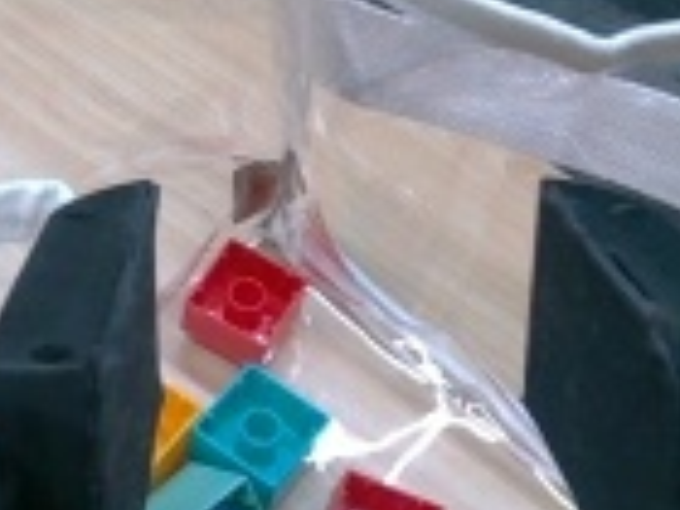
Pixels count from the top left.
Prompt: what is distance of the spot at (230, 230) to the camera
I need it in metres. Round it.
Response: 0.37 m

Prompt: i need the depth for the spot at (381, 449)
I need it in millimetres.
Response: 353 mm

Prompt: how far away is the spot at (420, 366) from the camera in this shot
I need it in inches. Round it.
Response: 15 in

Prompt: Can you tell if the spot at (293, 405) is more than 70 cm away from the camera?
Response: no

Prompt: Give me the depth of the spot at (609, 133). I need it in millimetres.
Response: 254 mm

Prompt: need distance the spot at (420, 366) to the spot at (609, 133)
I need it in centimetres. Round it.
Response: 14 cm

